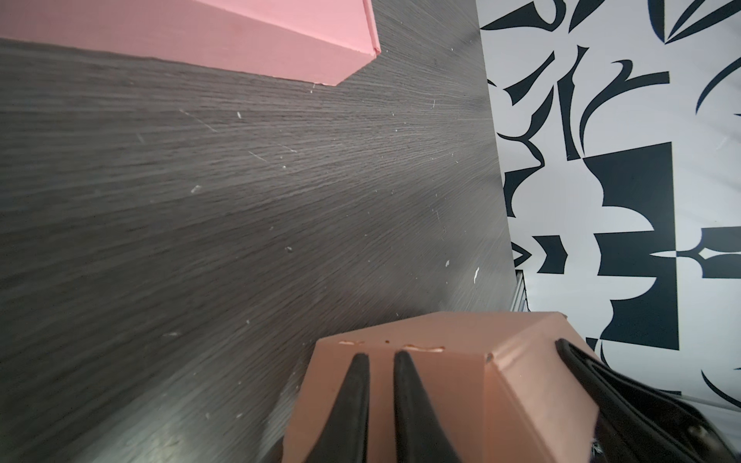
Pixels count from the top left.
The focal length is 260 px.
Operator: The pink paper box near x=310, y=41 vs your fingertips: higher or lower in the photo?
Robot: higher
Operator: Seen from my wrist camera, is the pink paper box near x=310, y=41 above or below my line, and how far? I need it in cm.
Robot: up 10.4
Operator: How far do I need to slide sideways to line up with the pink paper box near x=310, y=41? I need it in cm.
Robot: left 3.2
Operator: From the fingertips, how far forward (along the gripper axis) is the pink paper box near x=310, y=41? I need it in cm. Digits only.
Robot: 8.8
